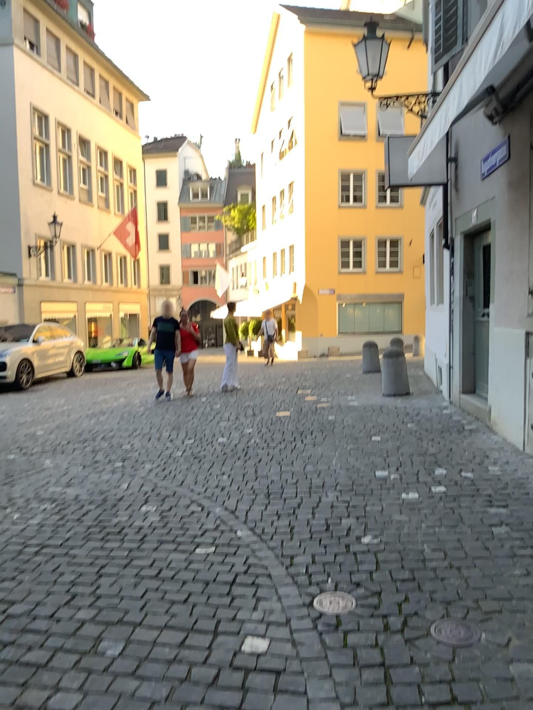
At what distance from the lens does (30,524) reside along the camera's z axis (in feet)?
11.6

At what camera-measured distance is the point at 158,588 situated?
2.69 metres

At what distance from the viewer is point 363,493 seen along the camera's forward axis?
3.96 meters

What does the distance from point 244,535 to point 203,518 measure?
1.24ft

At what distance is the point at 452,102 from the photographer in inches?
147

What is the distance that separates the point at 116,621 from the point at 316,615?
2.68 ft

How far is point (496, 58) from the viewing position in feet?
8.81

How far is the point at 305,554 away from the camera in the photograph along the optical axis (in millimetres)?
3061

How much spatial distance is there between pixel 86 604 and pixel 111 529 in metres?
0.90

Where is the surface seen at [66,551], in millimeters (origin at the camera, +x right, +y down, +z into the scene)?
(-1040, 1073, 3098)

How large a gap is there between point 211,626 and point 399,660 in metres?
0.74

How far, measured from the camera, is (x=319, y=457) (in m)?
4.95

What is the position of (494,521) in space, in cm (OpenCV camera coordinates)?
(128, 98, 332)

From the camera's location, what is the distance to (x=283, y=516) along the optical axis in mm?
3627

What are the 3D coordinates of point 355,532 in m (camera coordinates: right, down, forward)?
(0.50, 1.04, 3.31)

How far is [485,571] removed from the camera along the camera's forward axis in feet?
9.00
